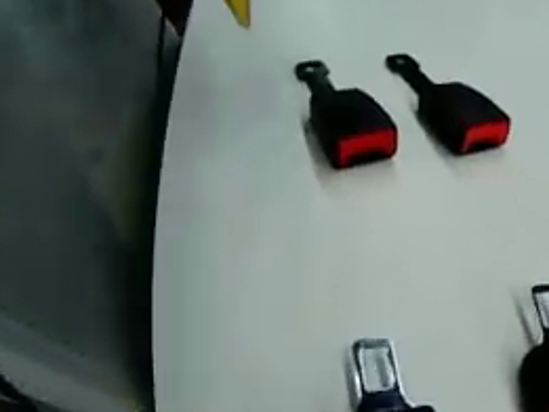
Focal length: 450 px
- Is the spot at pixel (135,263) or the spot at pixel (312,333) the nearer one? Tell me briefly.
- The spot at pixel (312,333), it seems.
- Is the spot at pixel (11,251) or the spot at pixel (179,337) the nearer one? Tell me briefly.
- The spot at pixel (11,251), it seems.
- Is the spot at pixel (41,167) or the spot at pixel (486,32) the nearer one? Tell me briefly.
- The spot at pixel (41,167), it seems.
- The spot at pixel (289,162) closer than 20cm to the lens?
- no
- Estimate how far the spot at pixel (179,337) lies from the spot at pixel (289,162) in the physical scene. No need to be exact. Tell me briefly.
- ~15cm
